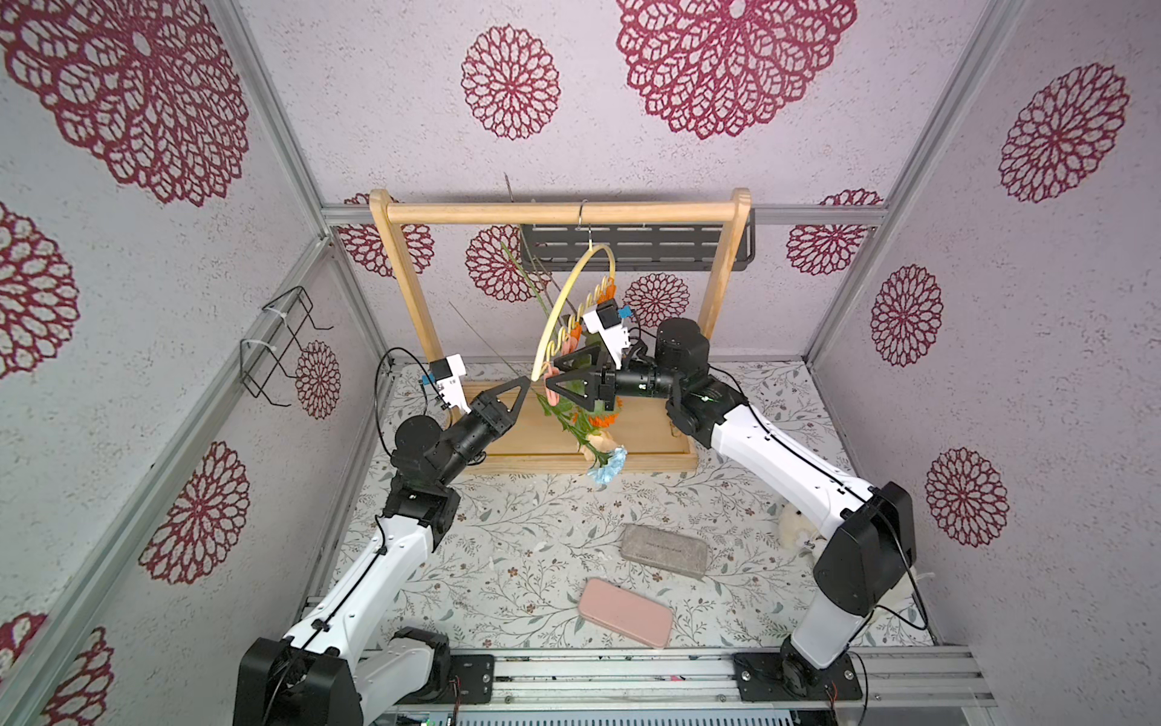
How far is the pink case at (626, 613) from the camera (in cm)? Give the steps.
Physical span ≈ 17.8 cm
Edge pixels: (578, 595), (673, 631)
Span in pixels = √((673 − 578)² + (631 − 595)²) = 102 px
Focal length ≈ 450 px
Depth = focal length × physical span ÷ span in pixels = 450 × 17.8 ÷ 102 = 78.5 cm
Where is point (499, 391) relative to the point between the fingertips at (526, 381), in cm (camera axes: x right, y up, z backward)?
-3.9, -1.6, 2.9
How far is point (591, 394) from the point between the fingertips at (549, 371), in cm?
8.3
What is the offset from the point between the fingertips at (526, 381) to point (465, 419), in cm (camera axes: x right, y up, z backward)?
-8.2, -5.8, 5.7
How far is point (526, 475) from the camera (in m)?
1.006
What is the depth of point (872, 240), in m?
0.989
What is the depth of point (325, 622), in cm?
43.7
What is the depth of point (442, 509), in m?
0.593
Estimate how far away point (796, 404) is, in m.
1.137
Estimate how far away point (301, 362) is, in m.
0.914
